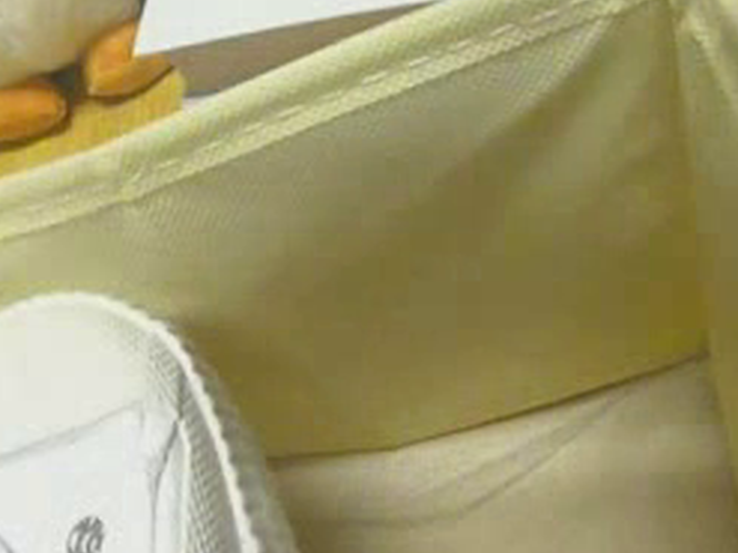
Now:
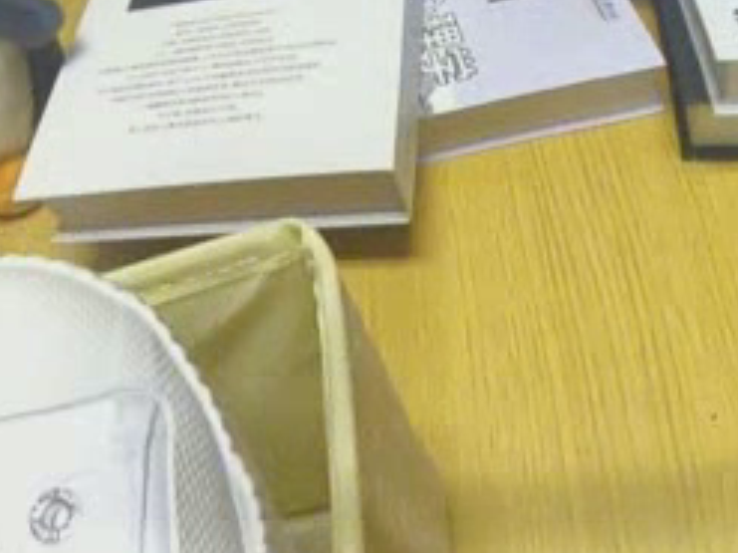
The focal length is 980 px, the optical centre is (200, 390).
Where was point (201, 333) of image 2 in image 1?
[498, 111]
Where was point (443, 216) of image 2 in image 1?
hidden
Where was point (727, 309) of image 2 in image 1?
out of view
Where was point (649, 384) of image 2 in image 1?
out of view
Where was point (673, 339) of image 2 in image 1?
out of view
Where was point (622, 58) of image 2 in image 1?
out of view
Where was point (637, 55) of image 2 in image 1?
out of view
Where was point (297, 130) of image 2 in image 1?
out of view
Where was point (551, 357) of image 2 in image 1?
out of view
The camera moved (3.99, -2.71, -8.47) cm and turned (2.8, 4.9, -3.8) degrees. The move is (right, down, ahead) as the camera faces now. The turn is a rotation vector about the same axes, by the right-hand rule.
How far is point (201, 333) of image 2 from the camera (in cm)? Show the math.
Same point in image 1: (498, 111)
Lens distortion: too large to triangulate
Depth by eye ~ 24.6 cm
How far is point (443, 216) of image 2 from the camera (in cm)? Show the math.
Same point in image 1: hidden, so can't triangulate
Depth by eye ~ 41.2 cm
